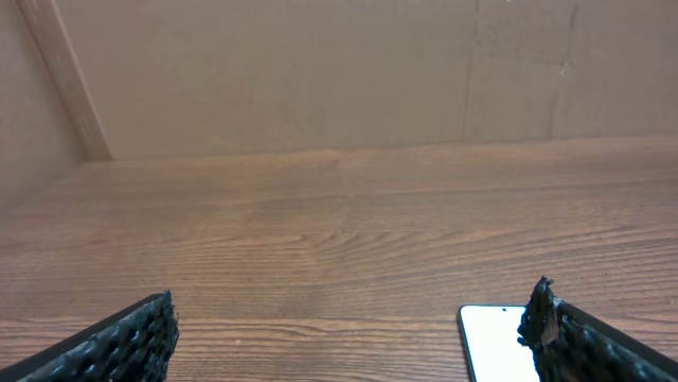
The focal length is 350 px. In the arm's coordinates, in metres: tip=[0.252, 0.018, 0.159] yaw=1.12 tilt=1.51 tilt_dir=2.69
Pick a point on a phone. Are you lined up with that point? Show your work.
Phone: pixel (500, 360)
Where the gripper would land if it went straight down: below the image
Gap right in the image ≈ 0.110 m
Gap up in the image ≈ 0.091 m
Image right, in the arm's axes = (cos(yaw), sin(yaw)) = (cos(1.12), sin(1.12)) = (0.436, 0.900)
Image up, in the arm's axes = (-sin(yaw), cos(yaw)) = (-0.900, 0.436)
Move = gap right × image right + gap up × image up = 0.110 × (0.436, 0.900) + 0.091 × (-0.900, 0.436) = (-0.034, 0.139) m
New position = tip + move = (0.252, 0.018) + (-0.034, 0.139) = (0.218, 0.157) m
Distance to move = √((-0.034)² + 0.139²) = 0.143 m
Lined up (within 0.02 m)? 0.143 ≥ 0.02, so no
